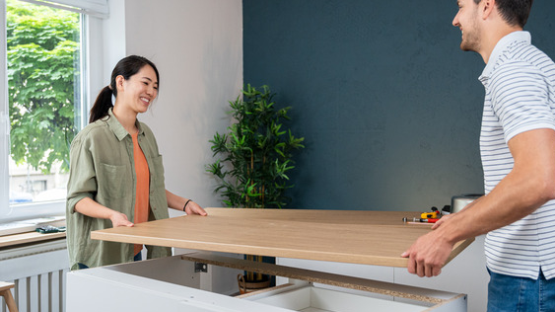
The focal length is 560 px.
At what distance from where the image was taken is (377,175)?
455cm

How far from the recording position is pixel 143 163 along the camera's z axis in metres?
2.44

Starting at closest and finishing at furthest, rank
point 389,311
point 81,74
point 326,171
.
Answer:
point 389,311 < point 81,74 < point 326,171

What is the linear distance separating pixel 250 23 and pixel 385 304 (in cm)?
399

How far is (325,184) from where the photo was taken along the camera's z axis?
15.8 ft

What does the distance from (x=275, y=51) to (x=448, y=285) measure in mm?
2989

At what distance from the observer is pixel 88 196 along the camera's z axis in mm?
2198

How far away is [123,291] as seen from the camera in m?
1.68

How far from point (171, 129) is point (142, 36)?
2.44 ft

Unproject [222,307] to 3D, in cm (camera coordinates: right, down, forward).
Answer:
(-14, 39, 142)

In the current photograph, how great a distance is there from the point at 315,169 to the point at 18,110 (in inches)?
92.8

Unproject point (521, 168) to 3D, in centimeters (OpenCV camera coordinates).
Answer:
(50, 2, 110)

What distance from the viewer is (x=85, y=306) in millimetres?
1818

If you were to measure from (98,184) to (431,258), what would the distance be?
1.46m

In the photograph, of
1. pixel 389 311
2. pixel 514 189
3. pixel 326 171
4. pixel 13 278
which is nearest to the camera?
pixel 514 189

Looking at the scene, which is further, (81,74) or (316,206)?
(316,206)

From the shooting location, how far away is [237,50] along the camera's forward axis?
5.21 m

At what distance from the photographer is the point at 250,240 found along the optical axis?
159cm

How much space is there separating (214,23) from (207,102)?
2.29 ft

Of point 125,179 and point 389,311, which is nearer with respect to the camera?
point 389,311

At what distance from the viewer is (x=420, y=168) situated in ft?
14.2

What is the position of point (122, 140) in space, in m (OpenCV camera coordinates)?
(-0.64, -0.06, 2.34)

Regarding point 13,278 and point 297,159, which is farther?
point 297,159
